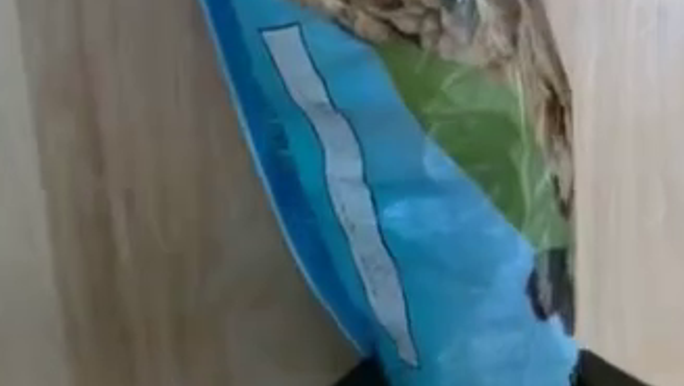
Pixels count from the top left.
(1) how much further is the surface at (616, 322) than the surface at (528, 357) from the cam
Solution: 60 millimetres
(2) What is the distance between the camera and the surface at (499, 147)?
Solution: 69 millimetres
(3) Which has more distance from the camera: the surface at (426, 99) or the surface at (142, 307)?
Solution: the surface at (142, 307)
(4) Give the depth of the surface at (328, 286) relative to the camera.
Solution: 84 millimetres
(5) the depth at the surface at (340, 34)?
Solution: 66 millimetres
